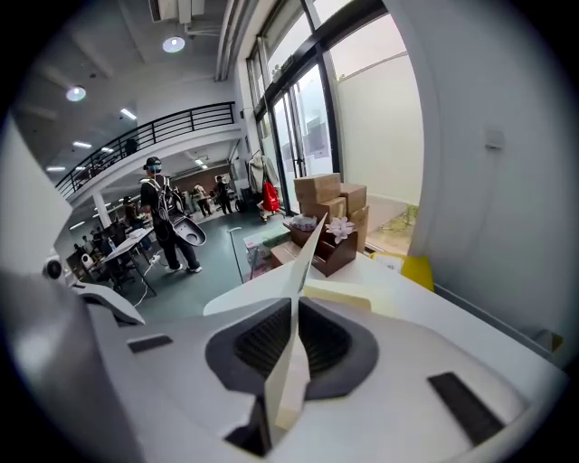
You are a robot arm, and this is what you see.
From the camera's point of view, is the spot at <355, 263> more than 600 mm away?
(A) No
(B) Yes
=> A
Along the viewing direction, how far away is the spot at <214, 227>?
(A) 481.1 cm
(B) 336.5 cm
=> B
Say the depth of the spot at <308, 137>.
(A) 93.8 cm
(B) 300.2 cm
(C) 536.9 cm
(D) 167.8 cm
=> D
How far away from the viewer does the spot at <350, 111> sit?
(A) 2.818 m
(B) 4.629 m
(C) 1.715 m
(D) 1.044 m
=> D
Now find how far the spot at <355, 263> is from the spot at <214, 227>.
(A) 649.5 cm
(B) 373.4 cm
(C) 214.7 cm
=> B
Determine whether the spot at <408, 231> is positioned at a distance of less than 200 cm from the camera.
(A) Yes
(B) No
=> A
